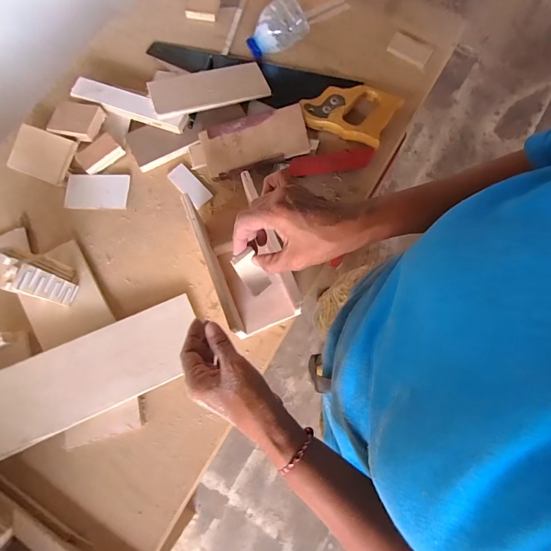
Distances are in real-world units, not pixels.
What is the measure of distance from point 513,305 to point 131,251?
1.499ft

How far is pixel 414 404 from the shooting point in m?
0.209

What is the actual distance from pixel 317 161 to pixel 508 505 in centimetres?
44.5

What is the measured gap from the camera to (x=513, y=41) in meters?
1.455

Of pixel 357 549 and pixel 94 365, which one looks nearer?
pixel 357 549

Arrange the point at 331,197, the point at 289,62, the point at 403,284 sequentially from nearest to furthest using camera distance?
the point at 403,284 → the point at 331,197 → the point at 289,62

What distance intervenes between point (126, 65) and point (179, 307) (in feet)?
1.363

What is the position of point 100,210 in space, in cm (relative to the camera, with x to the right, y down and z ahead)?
(-25.4, -9.4, 50.6)

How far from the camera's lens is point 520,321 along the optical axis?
170mm

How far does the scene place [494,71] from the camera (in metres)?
1.440

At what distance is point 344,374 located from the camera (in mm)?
301

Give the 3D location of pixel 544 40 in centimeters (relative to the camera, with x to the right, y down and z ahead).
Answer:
(113.5, -99.0, 146.3)

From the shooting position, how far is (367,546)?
261 mm

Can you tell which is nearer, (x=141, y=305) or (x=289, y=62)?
(x=141, y=305)

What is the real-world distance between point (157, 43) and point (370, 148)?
38.9 centimetres

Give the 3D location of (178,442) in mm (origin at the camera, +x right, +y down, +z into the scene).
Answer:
(-121, 210, 423)

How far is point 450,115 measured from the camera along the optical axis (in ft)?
4.595

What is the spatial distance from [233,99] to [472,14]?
153.5cm

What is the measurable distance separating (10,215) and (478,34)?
5.865 ft

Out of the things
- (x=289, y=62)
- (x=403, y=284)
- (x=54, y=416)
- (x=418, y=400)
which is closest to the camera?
(x=418, y=400)

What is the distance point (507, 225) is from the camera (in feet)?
0.656

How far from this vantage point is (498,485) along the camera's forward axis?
6.07 inches
